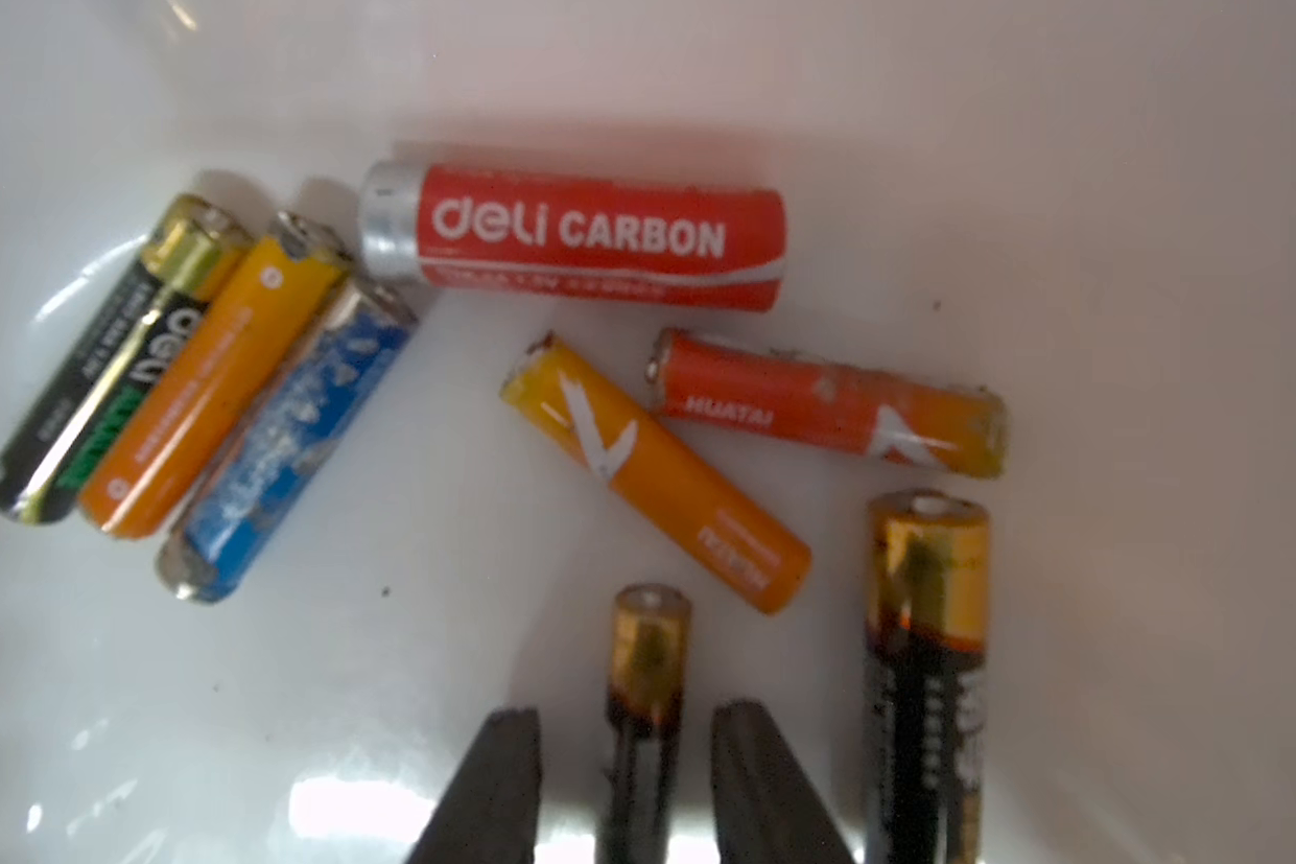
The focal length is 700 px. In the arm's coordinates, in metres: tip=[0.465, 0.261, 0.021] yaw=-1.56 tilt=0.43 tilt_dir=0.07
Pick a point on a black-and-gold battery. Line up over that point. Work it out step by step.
Black-and-gold battery: at (643, 658)
Going straight down, the gripper lands at: (622, 765)
Error right in the image ≈ 0.003 m
Error up in the image ≈ 0.015 m
Image right, in the arm's axes = (cos(yaw), sin(yaw)) = (cos(-1.56), sin(-1.56)) = (0.011, -1.000)
Image up, in the arm's axes = (-sin(yaw), cos(yaw)) = (1.000, 0.011)
Move = error right × image right + error up × image up = 0.003 × (0.011, -1.000) + 0.015 × (1.000, 0.011) = (0.015, -0.003) m
Goal = tip + move = (0.465, 0.261) + (0.015, -0.003) = (0.480, 0.258) m
Length of the move = √(0.015² + (-0.003)²) = 0.015 m
Lined up before the move (within 0.02 m)? 0.015 < 0.02, so yes
